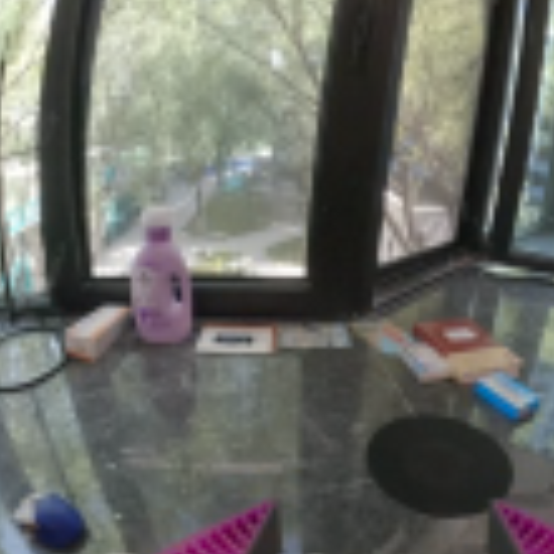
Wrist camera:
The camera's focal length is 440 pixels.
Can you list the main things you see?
Bottle, several small boxes and packets, round dark disk, blue rounded object, black cable or loop, windows.
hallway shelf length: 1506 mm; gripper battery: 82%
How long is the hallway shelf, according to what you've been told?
The hallway shelf is 1506 mm long.
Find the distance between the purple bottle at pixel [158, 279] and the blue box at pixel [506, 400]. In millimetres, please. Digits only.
683
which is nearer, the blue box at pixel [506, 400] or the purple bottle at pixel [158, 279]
blue box
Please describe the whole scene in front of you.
I'm looking at a dark, shiny stone-like surface beside dark-framed windows, with trees and a path outside. A bottle and an assortment of small boxes and packets are lined up near the windows, with a round dark disk and a blue rounded object closer to me. Two magenta, ridged gripper tips show at the bottom edge.
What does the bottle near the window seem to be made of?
It seems to be made of plastic.
